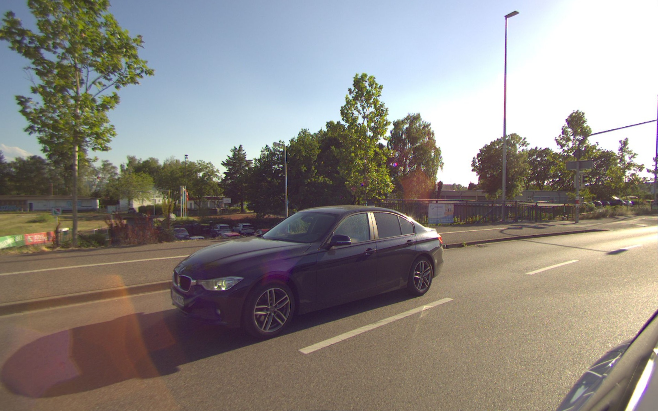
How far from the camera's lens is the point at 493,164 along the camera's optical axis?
63.5 meters

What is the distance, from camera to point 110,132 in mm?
10100

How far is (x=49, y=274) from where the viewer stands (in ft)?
19.8

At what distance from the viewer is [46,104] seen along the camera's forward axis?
996cm

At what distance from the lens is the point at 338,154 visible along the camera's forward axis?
15.2m

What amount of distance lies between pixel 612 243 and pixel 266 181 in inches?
1460

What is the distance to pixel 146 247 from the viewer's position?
876 centimetres

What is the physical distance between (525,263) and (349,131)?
8914 mm

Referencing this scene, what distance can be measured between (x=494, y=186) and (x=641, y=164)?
3034 cm

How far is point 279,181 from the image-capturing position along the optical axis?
1996 inches

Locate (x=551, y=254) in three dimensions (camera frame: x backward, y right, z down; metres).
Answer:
(-9.36, 6.24, 1.42)

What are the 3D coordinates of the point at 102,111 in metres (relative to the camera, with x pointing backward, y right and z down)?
(-9.82, -6.40, -2.49)

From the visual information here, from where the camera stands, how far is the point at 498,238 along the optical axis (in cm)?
1289

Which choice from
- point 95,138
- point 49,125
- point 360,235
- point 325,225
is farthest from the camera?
point 95,138

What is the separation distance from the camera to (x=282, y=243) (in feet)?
14.3

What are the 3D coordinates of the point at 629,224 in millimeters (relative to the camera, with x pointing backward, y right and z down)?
(-20385, 18267, 1340)

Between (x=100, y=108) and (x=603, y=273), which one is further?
(x=100, y=108)

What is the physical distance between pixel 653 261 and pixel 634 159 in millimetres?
34750

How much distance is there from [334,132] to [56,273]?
11642 millimetres

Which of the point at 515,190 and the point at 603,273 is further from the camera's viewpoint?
the point at 515,190

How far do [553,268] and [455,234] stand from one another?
5804 mm

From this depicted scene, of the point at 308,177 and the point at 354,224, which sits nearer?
the point at 354,224

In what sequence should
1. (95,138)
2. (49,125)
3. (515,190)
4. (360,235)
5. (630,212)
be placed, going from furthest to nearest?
(515,190), (630,212), (95,138), (49,125), (360,235)
